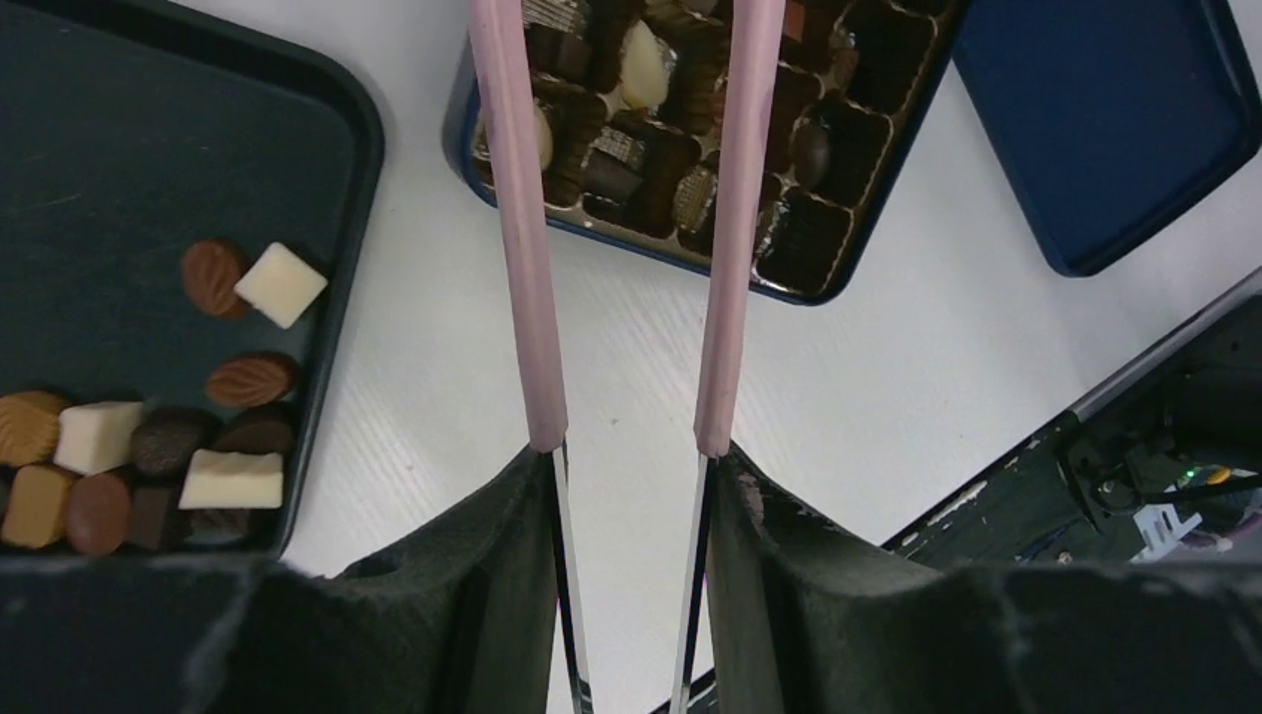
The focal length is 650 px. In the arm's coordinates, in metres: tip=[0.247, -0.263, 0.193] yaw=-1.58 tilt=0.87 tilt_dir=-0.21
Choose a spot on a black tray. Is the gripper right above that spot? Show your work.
Black tray: at (151, 134)
Going straight down, the gripper lands at: (554, 386)
Offset right in the picture ≈ -0.173 m
Offset up in the picture ≈ 0.112 m
Picture right, in the arm's axes = (cos(yaw), sin(yaw)) = (cos(-1.58), sin(-1.58)) = (-0.009, -1.000)
Picture up, in the arm's axes = (-sin(yaw), cos(yaw)) = (1.000, -0.009)
Move = offset right · picture right + offset up · picture up = -0.173 · (-0.009, -1.000) + 0.112 · (1.000, -0.009) = (0.114, 0.172) m
Goal = tip + move = (0.247, -0.263) + (0.114, 0.172) = (0.361, -0.091) m
Length of the move = √(0.114² + 0.172²) = 0.206 m
Lined up (within 0.02 m)? 0.206 ≥ 0.02, so no
